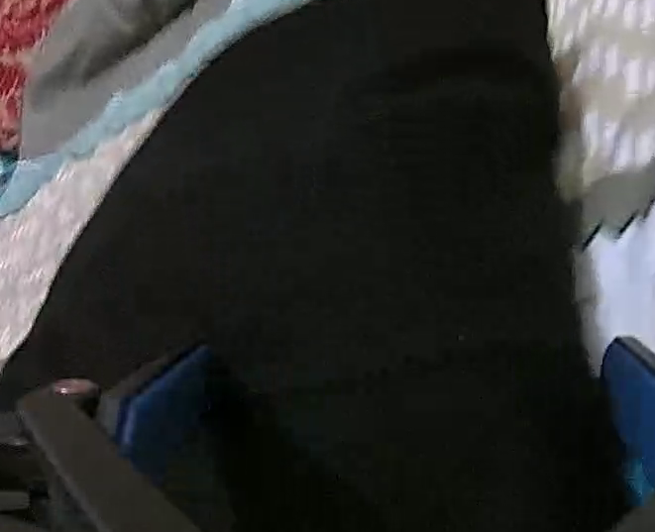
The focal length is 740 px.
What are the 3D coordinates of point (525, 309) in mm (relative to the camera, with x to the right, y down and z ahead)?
(34, 8, 125)

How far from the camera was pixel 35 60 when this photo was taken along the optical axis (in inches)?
31.89

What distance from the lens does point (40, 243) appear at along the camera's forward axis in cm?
55.1

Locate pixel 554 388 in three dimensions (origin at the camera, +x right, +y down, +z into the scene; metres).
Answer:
(0.036, 0.021, 0.116)

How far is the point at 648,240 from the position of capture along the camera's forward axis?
14.7 centimetres

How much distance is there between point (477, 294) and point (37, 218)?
582 mm

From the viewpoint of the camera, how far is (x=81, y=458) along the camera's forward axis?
77 mm

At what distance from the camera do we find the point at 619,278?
147 mm

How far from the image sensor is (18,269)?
1.831 ft

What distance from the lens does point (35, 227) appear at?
60.8 centimetres

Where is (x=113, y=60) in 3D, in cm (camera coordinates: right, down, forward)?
(-23.2, -21.3, 74.8)

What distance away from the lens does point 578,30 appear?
21.4 cm

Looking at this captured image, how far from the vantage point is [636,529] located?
6.3 cm

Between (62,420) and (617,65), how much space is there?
0.17 meters
